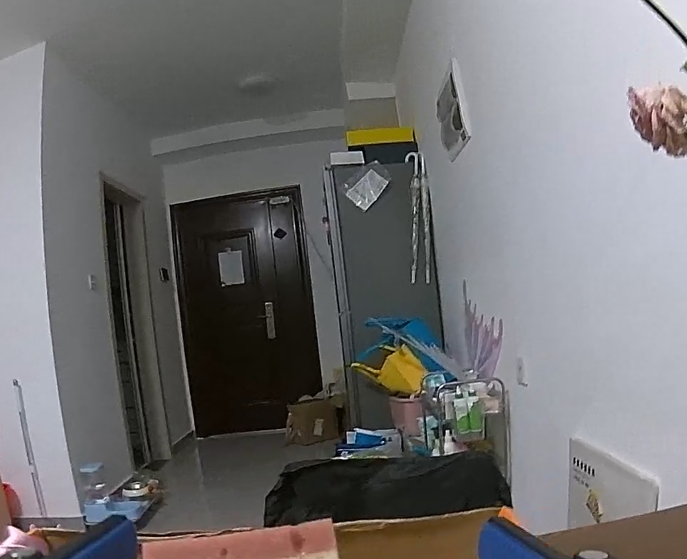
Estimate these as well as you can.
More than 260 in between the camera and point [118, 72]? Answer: nope
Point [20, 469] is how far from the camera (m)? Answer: around 2.306 m
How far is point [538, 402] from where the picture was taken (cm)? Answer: around 150.5 cm
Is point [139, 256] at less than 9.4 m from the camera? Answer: yep
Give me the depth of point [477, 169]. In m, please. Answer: around 1.959 m
